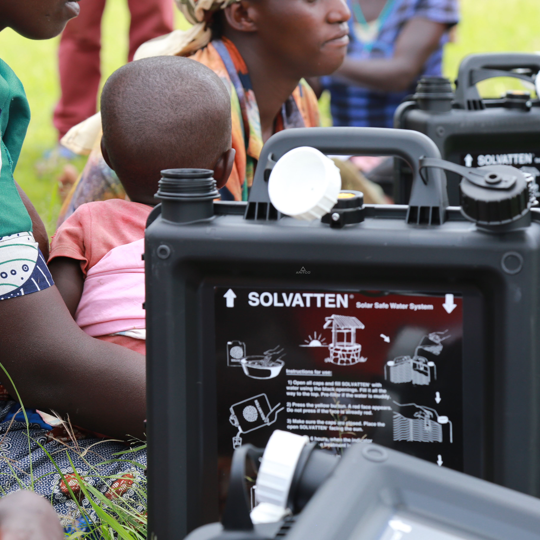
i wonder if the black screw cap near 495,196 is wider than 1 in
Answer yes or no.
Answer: yes
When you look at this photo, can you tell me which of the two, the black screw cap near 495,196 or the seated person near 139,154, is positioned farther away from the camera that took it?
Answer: the seated person
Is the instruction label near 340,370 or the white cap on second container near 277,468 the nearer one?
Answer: the white cap on second container
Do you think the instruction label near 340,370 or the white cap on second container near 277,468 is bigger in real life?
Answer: the instruction label
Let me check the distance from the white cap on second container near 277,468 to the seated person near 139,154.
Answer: 27.8 in
